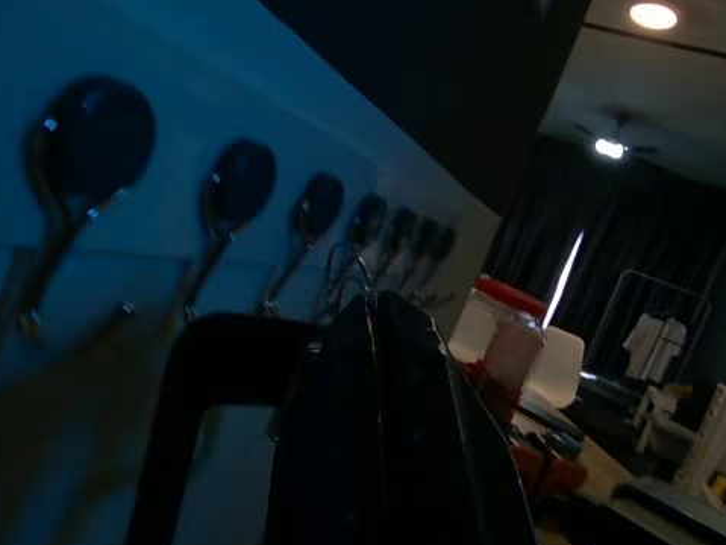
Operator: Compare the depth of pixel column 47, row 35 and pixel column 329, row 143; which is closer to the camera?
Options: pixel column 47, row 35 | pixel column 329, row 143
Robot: pixel column 47, row 35
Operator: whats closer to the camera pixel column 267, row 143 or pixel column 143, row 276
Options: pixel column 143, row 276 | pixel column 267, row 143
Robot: pixel column 143, row 276
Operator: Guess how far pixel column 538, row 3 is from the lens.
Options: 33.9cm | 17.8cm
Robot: 33.9cm
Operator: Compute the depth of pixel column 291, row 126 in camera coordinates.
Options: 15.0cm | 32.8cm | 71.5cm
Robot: 15.0cm
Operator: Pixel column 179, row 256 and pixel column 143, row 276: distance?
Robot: 1.0cm.
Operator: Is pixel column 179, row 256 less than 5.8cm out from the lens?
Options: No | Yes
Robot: No
